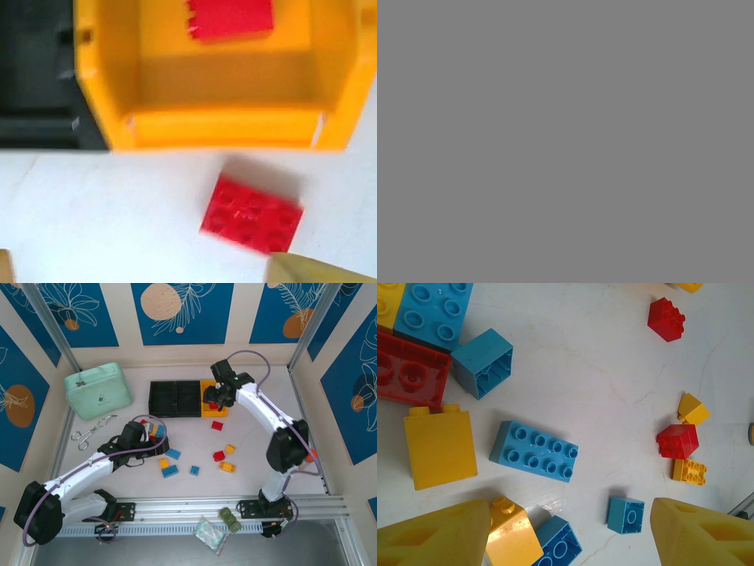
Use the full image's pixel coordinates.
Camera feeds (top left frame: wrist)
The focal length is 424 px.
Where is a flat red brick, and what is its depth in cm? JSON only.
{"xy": [251, 213], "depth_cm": 22.9}
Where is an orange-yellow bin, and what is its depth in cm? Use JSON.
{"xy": [223, 126], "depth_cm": 21.0}
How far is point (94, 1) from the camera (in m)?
0.183
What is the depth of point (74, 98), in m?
0.203
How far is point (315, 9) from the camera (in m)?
0.223
